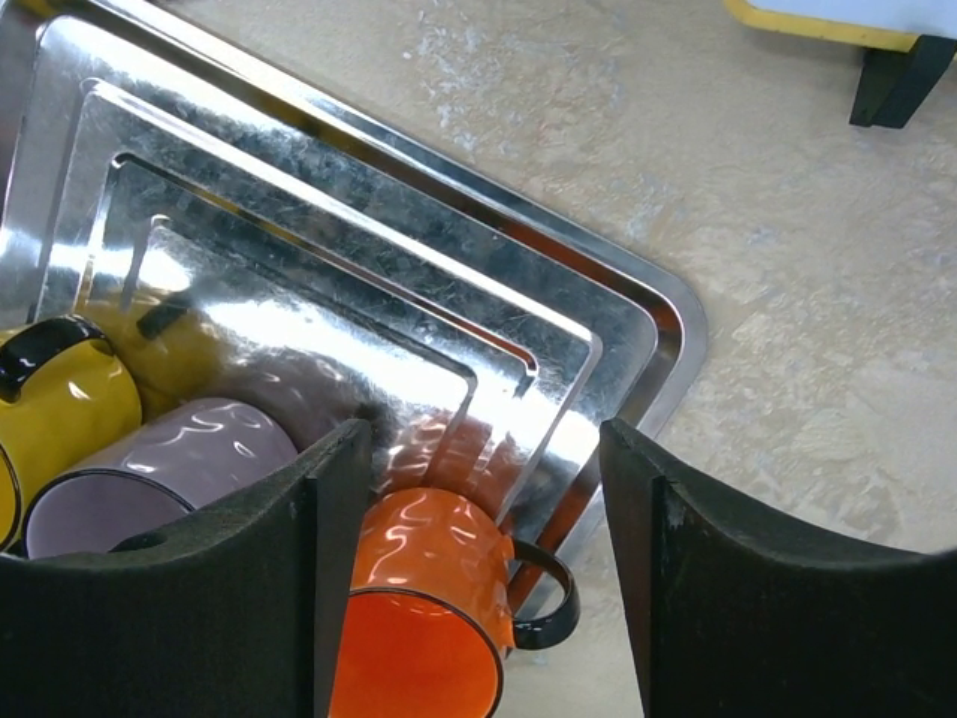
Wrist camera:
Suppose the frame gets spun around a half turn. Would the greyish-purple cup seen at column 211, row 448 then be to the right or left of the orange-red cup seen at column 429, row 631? right
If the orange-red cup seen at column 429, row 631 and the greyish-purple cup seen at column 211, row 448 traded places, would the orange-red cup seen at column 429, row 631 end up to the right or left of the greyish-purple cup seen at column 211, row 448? left
